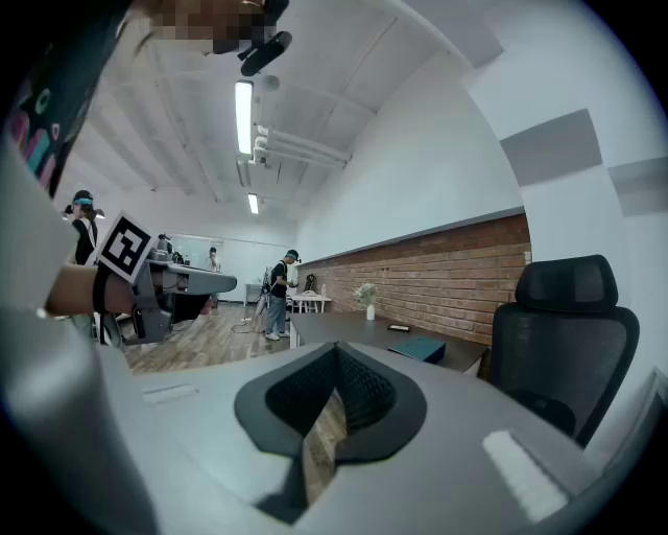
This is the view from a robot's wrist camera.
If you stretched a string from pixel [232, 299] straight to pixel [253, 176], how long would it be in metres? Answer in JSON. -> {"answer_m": 4.02}
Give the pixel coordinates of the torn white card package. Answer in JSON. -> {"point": null}
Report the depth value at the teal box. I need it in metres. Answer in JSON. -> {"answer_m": 0.53}
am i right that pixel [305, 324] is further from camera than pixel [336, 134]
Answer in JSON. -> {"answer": false}
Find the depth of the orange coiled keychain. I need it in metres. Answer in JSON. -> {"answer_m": null}
